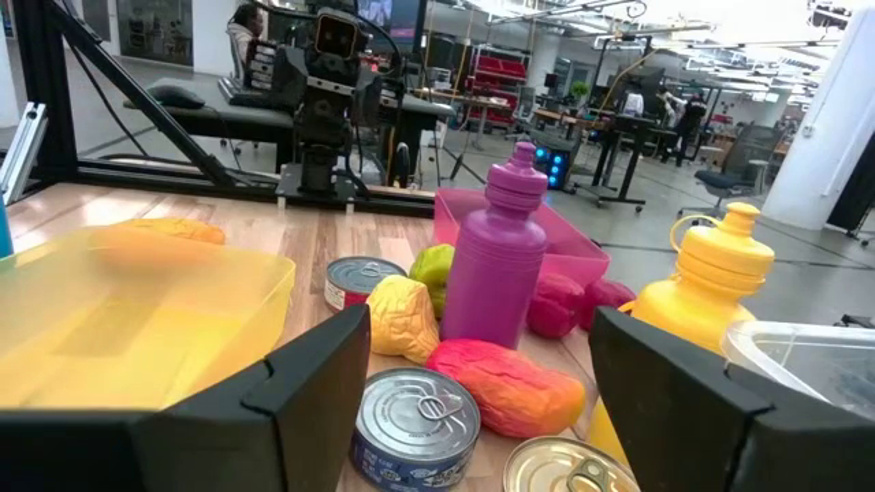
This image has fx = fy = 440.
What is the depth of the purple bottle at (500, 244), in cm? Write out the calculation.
Physical size ~ 7.0 cm
Edges: (460, 235), (542, 254)
Size in the image = sqrt((542 - 460)**2 + (254 - 235)**2) = 84 px
Depth = focal length * physical size / size in the image = 440 * 7.0 / 84 = 36.7 cm
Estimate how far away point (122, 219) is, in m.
0.559
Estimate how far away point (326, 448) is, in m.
0.077
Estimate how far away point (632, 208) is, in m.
4.711
